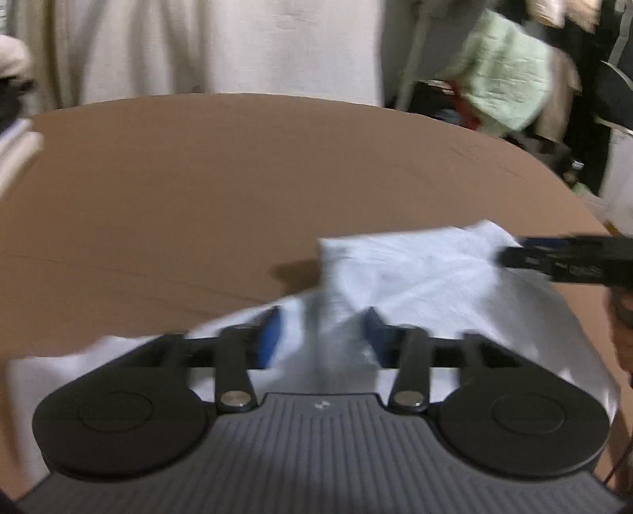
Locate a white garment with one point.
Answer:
(427,269)

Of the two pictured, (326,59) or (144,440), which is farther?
(326,59)

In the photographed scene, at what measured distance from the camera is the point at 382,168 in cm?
33.1

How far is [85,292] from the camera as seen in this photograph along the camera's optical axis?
0.152 metres

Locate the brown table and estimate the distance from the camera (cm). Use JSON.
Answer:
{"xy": [197, 178], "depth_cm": 25.7}

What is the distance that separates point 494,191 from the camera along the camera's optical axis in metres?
0.366

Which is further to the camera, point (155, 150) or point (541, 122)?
point (541, 122)

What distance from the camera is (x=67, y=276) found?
156 millimetres

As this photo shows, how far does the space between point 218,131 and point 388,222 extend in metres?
0.240

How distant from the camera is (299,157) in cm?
31.3

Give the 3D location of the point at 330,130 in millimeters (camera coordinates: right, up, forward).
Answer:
(19, 170, 386)

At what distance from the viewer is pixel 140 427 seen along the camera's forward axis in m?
0.047

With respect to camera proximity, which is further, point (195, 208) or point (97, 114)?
point (97, 114)

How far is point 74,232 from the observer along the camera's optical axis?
184 millimetres

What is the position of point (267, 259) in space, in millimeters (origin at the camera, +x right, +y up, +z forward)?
(-34, -4, 201)

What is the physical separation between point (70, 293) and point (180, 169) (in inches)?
6.46

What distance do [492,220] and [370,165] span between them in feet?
0.522

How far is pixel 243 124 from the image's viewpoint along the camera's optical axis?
1.184ft

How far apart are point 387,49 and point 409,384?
1.016 meters

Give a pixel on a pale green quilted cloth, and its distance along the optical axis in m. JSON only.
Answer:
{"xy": [503, 71], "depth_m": 0.770}
